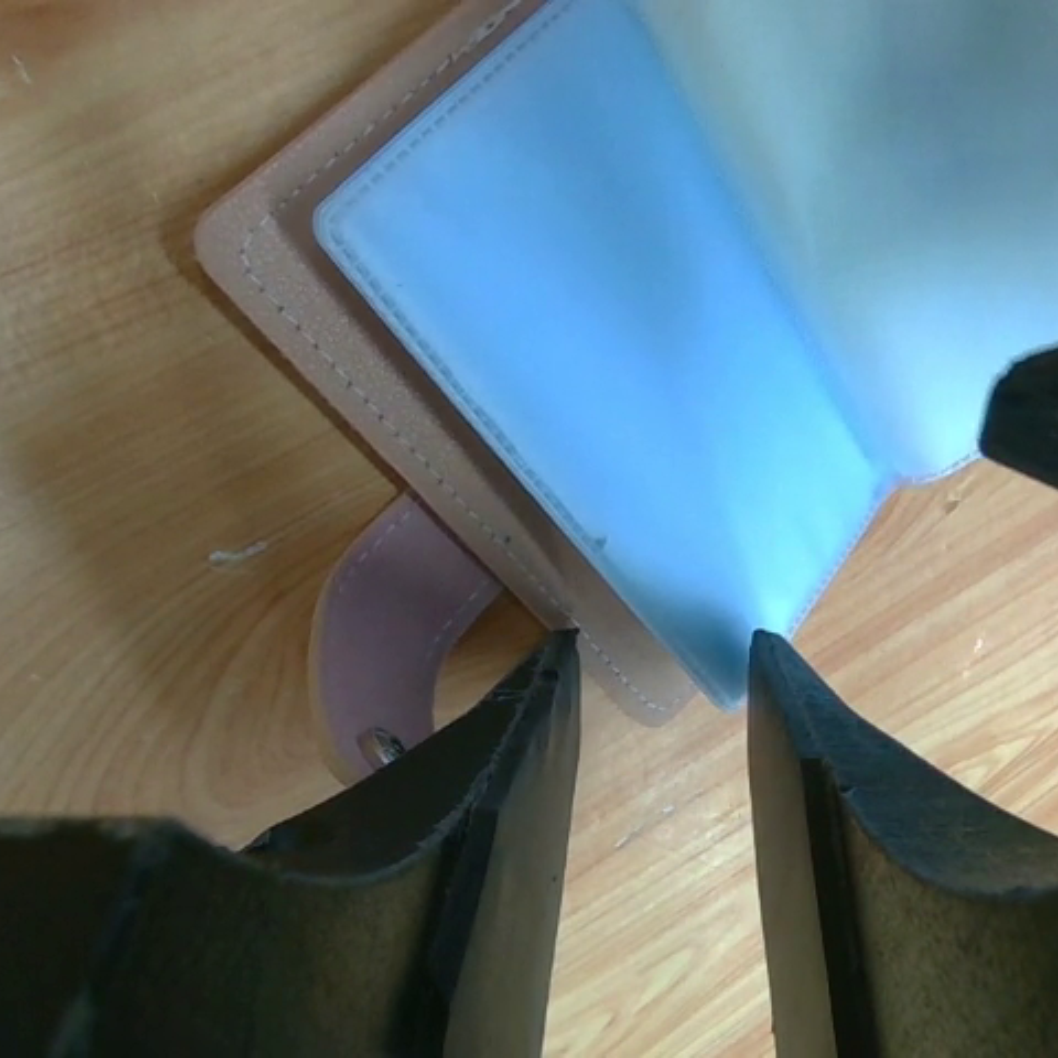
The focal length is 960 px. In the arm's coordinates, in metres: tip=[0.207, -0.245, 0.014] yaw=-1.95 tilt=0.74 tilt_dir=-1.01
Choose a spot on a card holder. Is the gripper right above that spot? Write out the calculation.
Card holder: at (668, 247)
Going straight down, the gripper lands at: (660, 650)
Offset right in the image: about 0.000 m
Offset up in the image: about 0.060 m
Image right, in the arm's axes = (cos(yaw), sin(yaw)) = (cos(-1.95), sin(-1.95)) = (-0.370, -0.929)
Image up, in the arm's axes = (-sin(yaw), cos(yaw)) = (0.929, -0.370)
Move = offset right * image right + offset up * image up = 0.000 * (-0.370, -0.929) + 0.060 * (0.929, -0.370) = (0.056, -0.022) m
New position = tip + move = (0.207, -0.245) + (0.056, -0.022) = (0.263, -0.267) m
Length of the move = sqrt(0.056^2 + (-0.022)^2) = 0.060 m
Lined up (within 0.02 m)? 0.060 >= 0.02, so no
